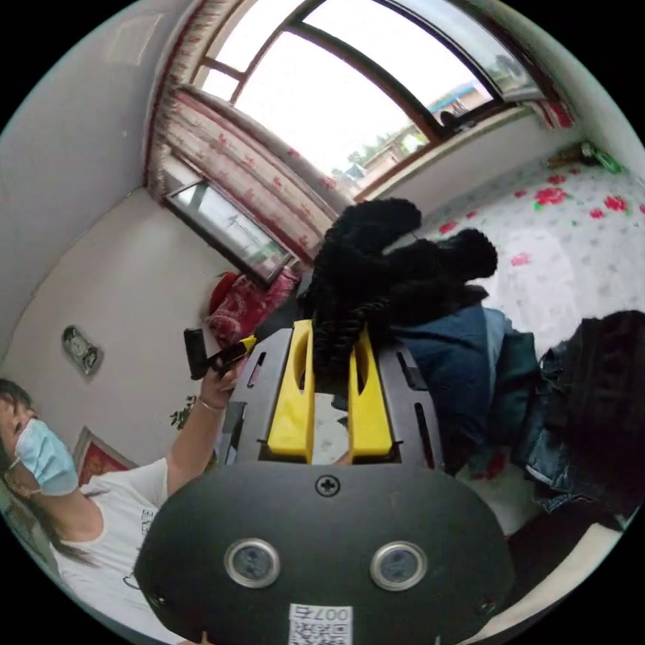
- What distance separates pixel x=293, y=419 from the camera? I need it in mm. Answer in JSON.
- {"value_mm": 67}
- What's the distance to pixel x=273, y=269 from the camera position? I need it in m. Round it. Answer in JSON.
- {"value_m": 2.19}
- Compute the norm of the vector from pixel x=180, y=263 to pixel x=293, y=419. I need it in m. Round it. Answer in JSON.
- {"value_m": 2.64}
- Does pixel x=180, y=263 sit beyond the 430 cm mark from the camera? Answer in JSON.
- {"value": false}
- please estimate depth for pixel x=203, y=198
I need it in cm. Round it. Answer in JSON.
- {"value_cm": 184}
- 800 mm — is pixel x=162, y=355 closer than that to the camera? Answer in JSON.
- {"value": false}
